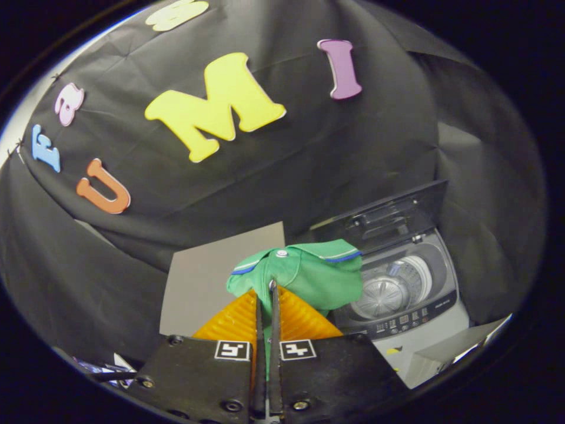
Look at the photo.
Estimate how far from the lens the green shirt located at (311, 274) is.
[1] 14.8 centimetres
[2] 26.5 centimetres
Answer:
[1] 14.8 centimetres
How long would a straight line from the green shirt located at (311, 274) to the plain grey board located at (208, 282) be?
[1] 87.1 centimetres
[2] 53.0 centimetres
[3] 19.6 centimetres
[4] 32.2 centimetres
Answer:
[4] 32.2 centimetres
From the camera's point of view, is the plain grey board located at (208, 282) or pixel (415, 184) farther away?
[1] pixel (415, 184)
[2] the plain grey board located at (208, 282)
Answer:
[1] pixel (415, 184)
